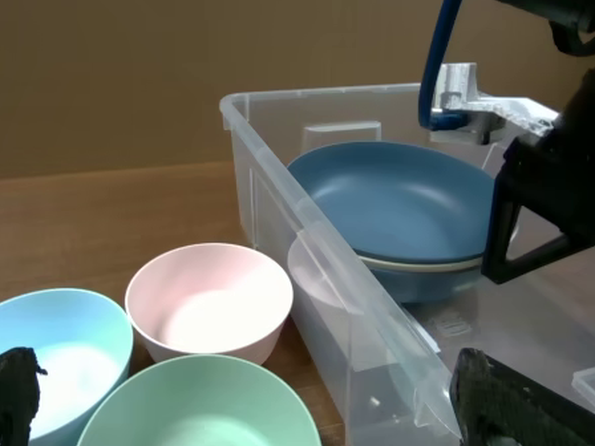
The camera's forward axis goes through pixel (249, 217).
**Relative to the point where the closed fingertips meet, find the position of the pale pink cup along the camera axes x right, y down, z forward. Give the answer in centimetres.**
[-3.1, 3.1, 26.4]

